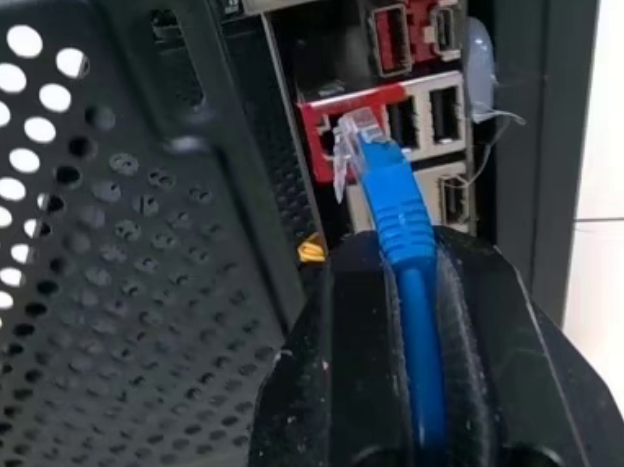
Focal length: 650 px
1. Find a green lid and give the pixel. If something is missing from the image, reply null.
null
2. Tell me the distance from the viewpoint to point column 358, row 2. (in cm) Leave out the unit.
11.1
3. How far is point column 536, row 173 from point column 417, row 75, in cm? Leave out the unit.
3.7
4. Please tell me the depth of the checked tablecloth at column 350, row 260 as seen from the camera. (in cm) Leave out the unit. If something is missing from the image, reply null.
null
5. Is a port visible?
Yes
